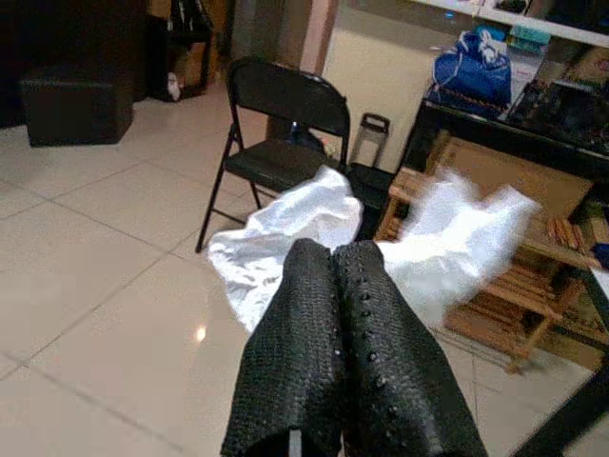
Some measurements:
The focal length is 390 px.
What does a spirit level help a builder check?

It helps check whether a surface is truly horizontal or vertical.

I want to know how far the surface at column 259, row 178 is from the camera. In metres, please.

1.16 meters

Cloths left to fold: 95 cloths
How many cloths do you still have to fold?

There are 95 cloths left to fold.

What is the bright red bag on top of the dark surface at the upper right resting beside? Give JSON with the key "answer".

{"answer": "The bag at the upper right is blue, not red; it rests near some other items on the dark surface."}

Using depth, how far is the surface at column 435, row 160 from the crumpled white bag at pixel column 304, row 223 (metres)?

1.22 meters

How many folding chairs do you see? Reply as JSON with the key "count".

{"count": 1}

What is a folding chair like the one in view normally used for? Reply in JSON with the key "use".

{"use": "sitting on"}

